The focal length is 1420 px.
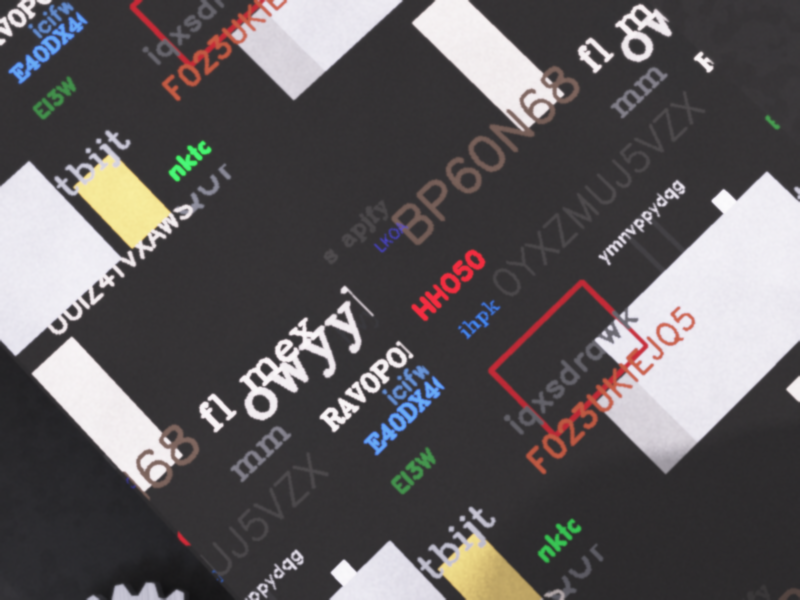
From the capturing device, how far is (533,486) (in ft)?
1.016

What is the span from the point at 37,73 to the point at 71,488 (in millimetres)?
98

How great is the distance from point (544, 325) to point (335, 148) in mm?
62

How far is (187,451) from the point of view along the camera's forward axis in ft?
1.022

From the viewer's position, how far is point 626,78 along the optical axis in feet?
1.068

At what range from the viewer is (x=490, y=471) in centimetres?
31.0

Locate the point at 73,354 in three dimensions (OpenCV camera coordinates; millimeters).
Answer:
(-72, 12, 316)

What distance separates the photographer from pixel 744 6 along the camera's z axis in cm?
36.0

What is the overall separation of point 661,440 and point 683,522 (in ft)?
0.060

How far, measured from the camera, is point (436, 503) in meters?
0.309

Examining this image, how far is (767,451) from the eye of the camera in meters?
0.310

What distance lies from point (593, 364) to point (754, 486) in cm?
4.3

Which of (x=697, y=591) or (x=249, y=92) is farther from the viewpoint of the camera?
(x=249, y=92)

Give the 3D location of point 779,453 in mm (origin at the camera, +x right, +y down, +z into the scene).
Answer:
(83, 33, 310)

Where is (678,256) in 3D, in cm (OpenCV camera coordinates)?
(6.2, -1.0, 31.8)

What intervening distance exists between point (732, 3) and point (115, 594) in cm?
20.9

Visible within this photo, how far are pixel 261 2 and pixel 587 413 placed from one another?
0.395ft

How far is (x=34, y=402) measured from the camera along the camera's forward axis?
34.4cm

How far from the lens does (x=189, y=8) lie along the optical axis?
330 millimetres
